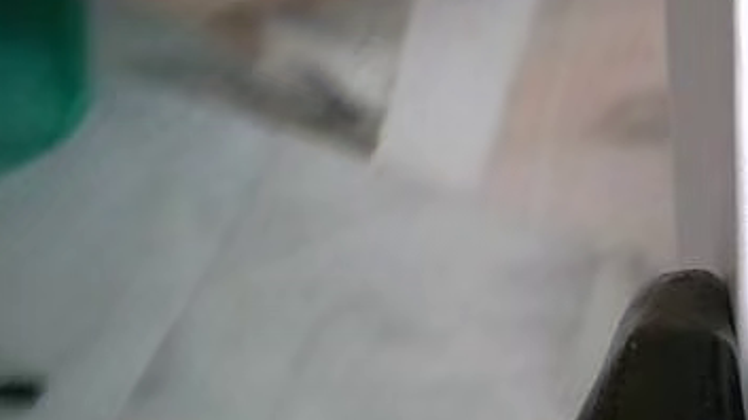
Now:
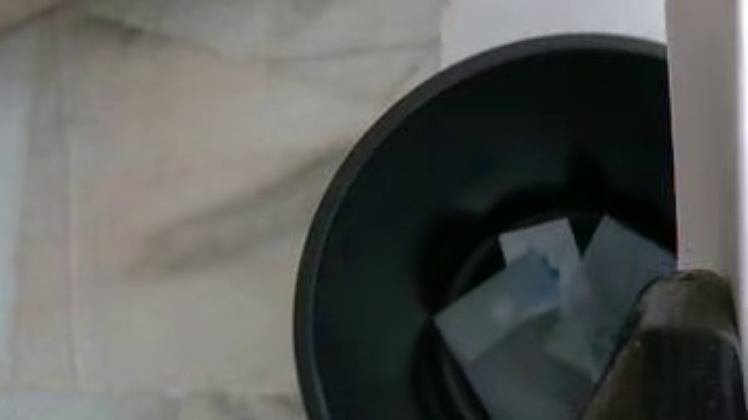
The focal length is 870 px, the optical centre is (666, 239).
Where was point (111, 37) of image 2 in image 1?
out of view
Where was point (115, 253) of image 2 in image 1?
[582, 113]
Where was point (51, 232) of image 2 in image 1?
[539, 83]
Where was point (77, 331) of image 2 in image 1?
[538, 172]
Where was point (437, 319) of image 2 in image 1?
out of view
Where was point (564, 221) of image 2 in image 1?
out of view
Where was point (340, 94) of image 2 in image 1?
out of view
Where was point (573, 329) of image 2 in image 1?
out of view
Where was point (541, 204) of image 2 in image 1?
out of view
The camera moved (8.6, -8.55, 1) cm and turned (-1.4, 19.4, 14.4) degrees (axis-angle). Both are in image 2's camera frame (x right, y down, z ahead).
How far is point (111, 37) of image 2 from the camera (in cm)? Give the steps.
Match in image 1: out of view, so can't triangulate
Estimated depth ~ 68.9 cm
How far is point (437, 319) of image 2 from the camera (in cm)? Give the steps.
Match in image 1: out of view, so can't triangulate
Estimated depth ~ 67.5 cm
